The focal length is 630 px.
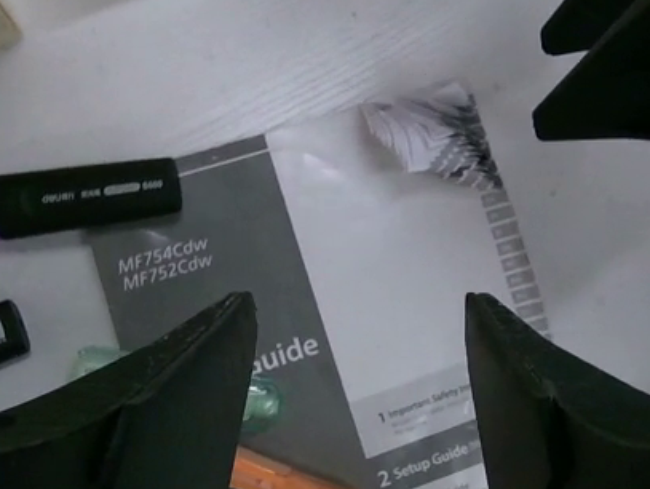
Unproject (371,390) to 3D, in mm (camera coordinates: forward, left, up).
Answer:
(286, -22, -67)

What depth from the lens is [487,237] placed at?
0.306 meters

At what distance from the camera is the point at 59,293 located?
10.98 inches

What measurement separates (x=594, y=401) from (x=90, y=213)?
0.757 feet

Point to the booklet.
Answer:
(344, 261)

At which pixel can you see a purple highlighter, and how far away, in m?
(40,200), 0.264 m

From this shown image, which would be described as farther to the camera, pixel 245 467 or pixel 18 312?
pixel 18 312

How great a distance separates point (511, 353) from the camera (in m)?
0.099

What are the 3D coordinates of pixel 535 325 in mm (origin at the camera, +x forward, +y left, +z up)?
(298, -103, -39)

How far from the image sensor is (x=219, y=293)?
0.280 m

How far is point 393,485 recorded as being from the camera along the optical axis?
0.922ft

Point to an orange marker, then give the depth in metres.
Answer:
(297,486), 0.251 metres

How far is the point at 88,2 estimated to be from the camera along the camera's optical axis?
0.301m

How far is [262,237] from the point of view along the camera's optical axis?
11.28 inches

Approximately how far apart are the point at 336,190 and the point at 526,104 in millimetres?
115

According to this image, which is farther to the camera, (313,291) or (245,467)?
(313,291)

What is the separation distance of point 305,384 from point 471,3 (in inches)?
8.47

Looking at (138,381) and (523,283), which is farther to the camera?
(523,283)

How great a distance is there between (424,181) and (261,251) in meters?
0.087

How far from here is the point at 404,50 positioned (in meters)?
0.318
